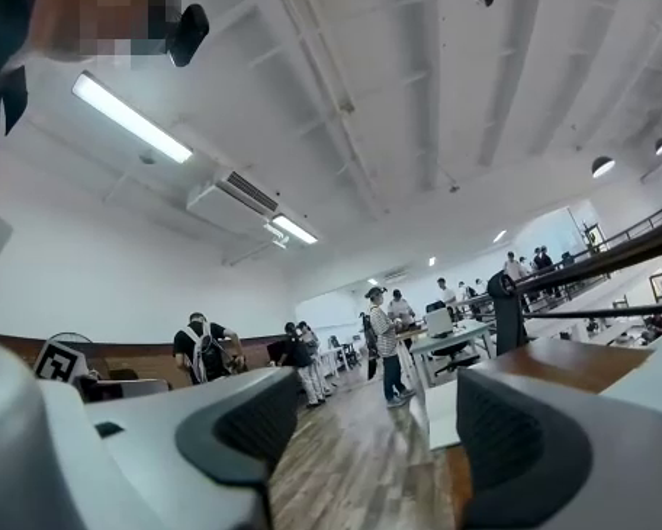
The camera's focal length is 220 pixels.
the point at (243, 212) observed depth	2.7 meters.
depth reading for the point at (487, 99)	2.4 meters.
camera-to-point at (312, 386) distance	3.4 meters.
camera depth of the point at (243, 241)	4.1 meters.
camera-to-point at (491, 125) distance	2.9 meters.
